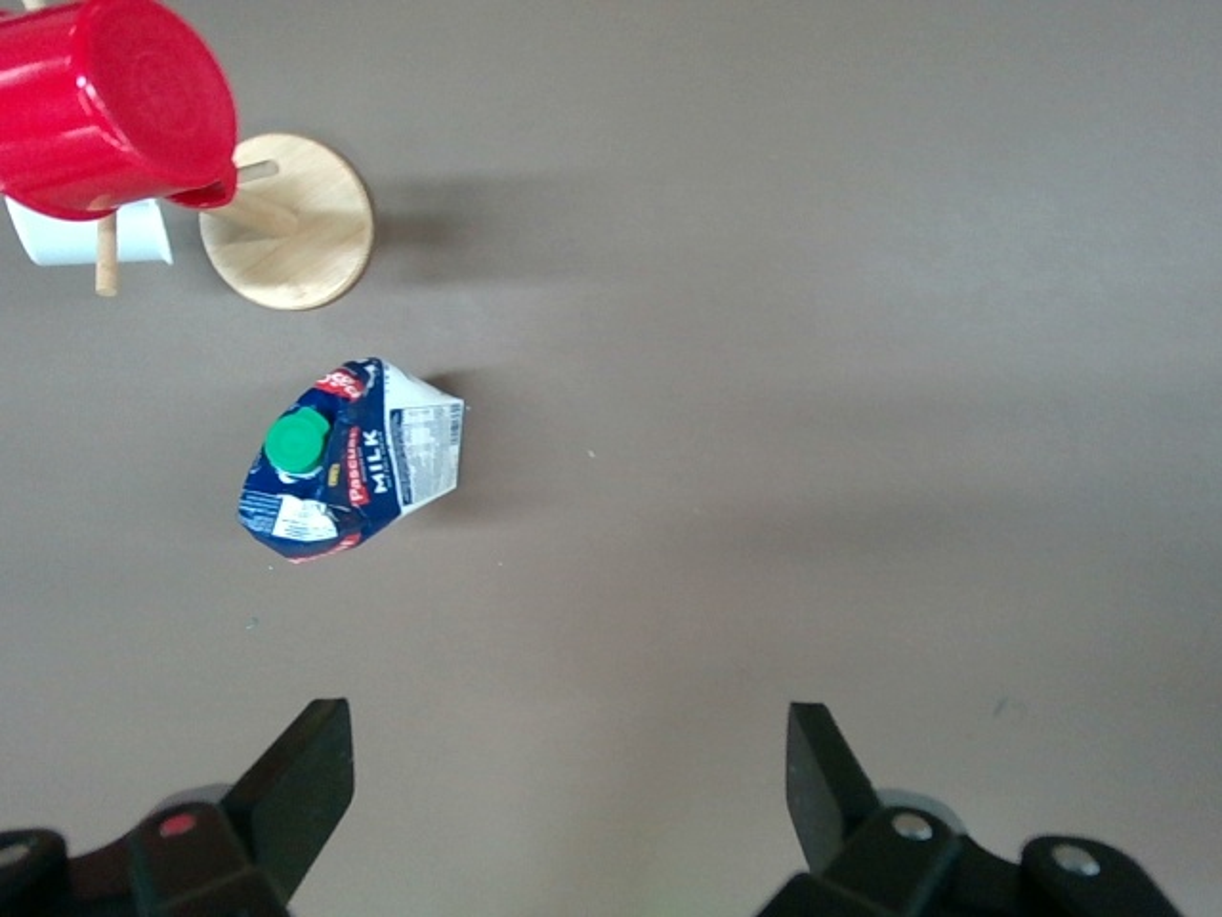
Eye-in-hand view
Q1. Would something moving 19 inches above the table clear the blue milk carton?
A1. yep

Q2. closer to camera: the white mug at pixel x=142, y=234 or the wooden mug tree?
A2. the white mug

